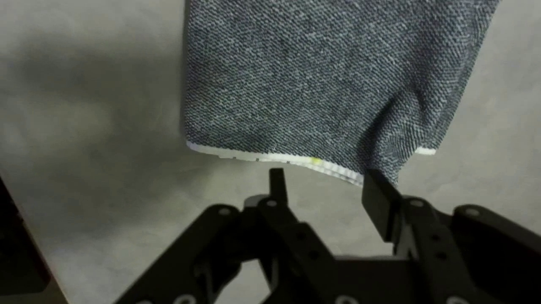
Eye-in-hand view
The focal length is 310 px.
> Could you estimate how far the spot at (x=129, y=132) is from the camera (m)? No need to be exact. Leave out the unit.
0.33
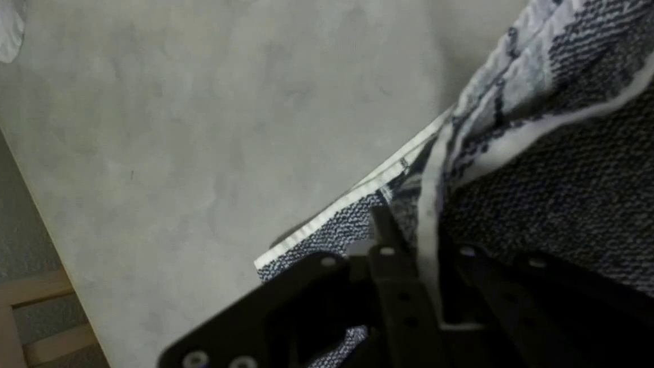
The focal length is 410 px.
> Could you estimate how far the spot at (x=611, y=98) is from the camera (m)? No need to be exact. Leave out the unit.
0.15
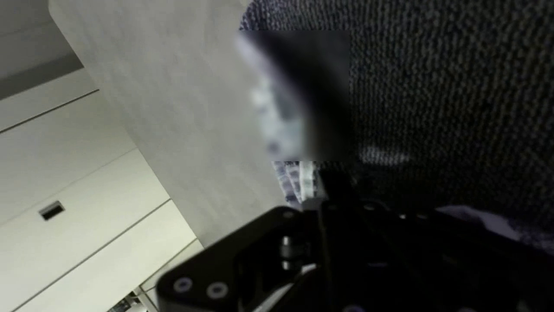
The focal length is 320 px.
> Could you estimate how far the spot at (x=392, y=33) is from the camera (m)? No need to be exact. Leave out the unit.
0.14
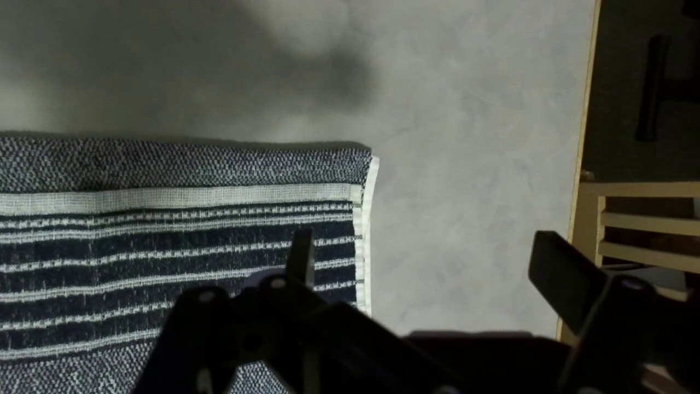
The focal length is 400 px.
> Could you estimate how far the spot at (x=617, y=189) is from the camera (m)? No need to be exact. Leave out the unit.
0.73
